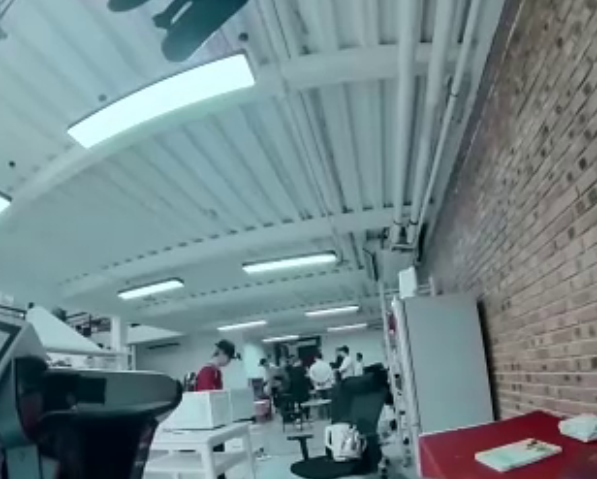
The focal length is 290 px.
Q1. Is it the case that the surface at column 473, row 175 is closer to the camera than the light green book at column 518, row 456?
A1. No.

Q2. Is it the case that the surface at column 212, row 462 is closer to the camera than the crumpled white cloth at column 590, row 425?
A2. No.

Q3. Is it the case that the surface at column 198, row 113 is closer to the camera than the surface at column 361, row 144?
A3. Yes.

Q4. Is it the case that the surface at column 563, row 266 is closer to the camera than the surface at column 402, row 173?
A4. Yes.

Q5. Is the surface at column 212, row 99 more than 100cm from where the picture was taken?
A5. Yes.

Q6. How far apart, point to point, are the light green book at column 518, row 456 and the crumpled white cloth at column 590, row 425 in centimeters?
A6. I'd say 26cm.

